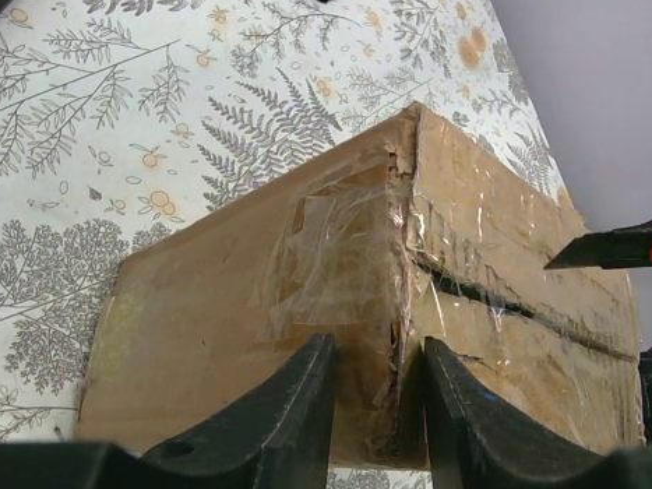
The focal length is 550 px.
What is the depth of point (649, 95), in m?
0.682
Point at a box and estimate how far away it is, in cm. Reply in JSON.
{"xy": [402, 238], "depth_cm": 14.8}
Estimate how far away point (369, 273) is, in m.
0.146
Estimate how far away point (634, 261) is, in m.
0.158
